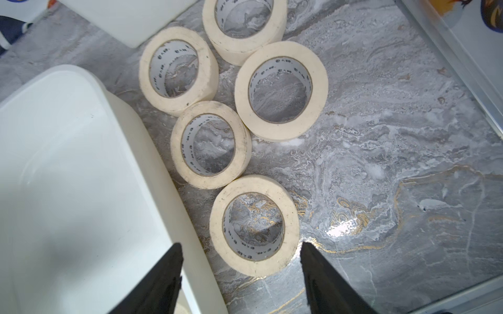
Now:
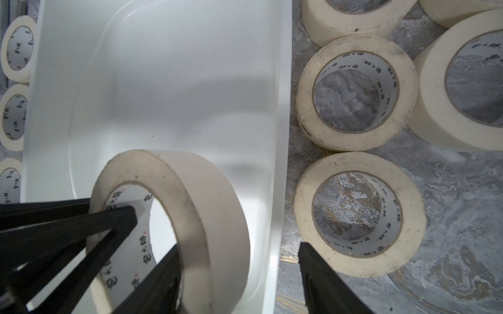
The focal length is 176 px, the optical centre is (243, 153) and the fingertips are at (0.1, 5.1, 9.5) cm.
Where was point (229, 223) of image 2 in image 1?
out of view
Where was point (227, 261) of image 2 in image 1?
out of view
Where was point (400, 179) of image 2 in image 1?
[264, 185]
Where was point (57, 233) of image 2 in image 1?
out of view
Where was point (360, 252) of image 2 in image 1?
[273, 250]
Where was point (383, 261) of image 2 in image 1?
[286, 247]
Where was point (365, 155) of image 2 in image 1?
[237, 181]
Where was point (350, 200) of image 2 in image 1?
[258, 211]
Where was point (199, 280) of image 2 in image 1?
out of view
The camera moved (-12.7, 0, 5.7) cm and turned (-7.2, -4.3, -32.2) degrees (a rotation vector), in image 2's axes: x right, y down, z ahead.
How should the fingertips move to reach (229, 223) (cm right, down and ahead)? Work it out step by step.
Same point in image 1: out of view, so can't triangulate
Estimated depth ≈ 8.6 cm
Right of the camera ≈ -0.7 cm
Down from the camera ≈ 3.2 cm
From the fingertips = (right, down, depth) − fingertips = (-0.7, 3.2, 8.6) − (0.1, 5.1, 9.5) = (-0.8, -1.9, -0.9) cm
Is that point where the fingertips would close? no
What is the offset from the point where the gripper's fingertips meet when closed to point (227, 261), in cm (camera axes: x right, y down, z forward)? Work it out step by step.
Same point in image 1: out of view, so can't triangulate
Estimated depth ≈ 8.1 cm
Right of the camera ≈ -0.8 cm
Down from the camera ≈ 4.6 cm
From the fingertips = (right, down, depth) − fingertips = (-0.8, 4.6, 8.1) − (0.1, 5.1, 9.5) = (-0.9, -0.5, -1.4) cm
Is that point where the fingertips would close? maybe
